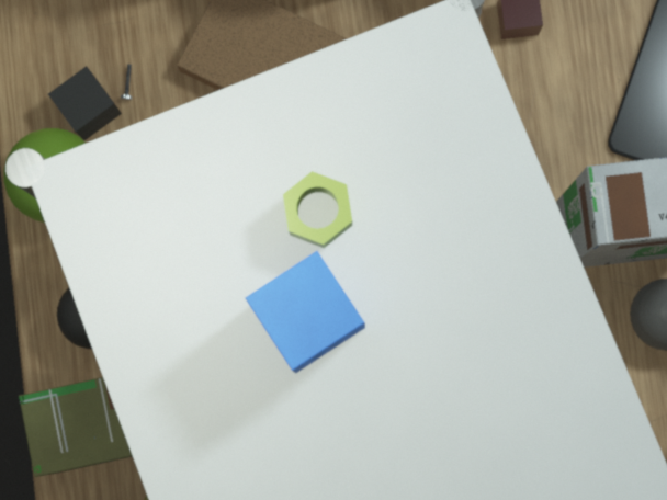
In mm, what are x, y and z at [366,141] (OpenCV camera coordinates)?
(14, -44, 584)

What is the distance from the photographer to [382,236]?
0.580m

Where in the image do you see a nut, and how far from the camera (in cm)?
[314, 186], 56.9 cm

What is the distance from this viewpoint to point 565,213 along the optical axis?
3.734 ft

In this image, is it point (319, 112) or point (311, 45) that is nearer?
point (319, 112)

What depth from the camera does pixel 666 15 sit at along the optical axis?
3.897ft

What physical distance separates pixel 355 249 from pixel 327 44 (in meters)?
0.619

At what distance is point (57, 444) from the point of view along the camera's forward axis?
1088 millimetres

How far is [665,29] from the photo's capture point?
1186 mm

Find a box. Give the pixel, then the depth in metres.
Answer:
(645, 208), 1.013 metres

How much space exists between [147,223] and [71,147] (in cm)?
56.9

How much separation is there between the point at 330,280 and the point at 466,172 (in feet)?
0.258

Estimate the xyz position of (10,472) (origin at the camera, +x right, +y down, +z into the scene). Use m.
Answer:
(-0.421, 0.290, 1.862)

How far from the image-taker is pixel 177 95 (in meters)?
1.197

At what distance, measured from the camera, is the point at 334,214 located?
1.907ft

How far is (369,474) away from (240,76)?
0.653 meters

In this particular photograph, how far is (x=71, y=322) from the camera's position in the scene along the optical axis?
3.685 feet
